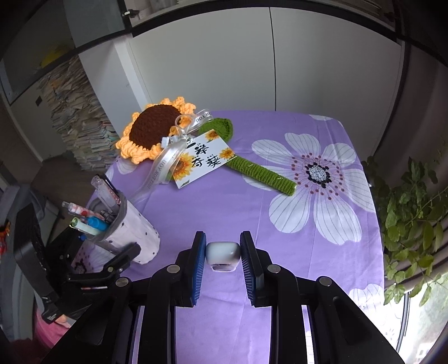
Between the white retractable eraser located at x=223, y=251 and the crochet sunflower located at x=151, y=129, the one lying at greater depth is the crochet sunflower.
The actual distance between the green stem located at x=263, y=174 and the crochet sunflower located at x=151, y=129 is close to 24.2 cm.
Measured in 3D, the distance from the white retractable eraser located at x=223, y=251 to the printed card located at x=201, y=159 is 20.6 cm.
